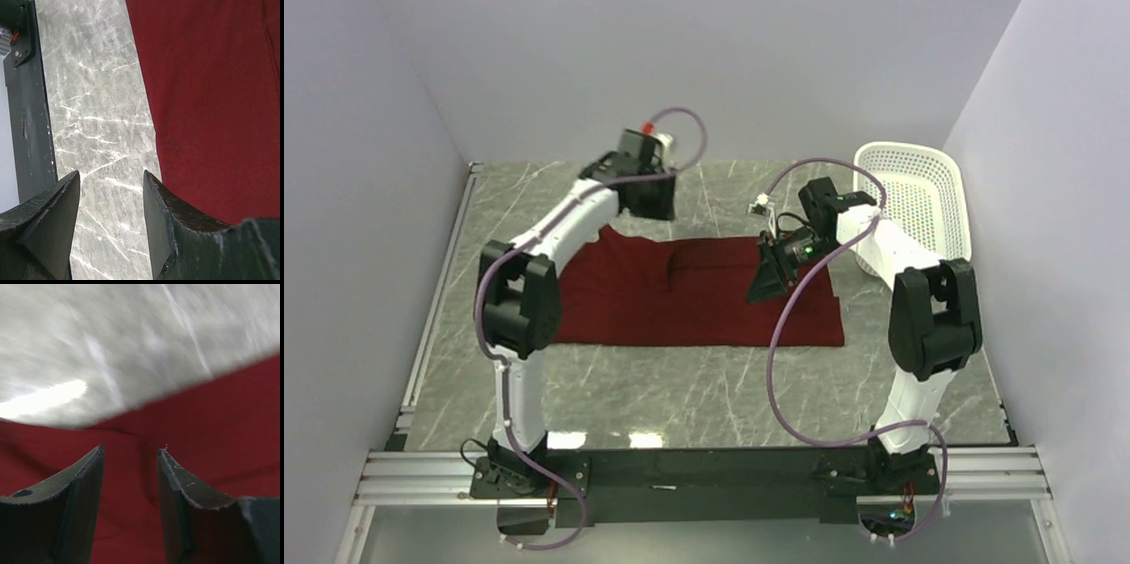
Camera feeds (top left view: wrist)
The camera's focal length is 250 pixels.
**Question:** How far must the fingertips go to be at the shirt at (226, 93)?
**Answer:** 15.3 centimetres from the fingertips.

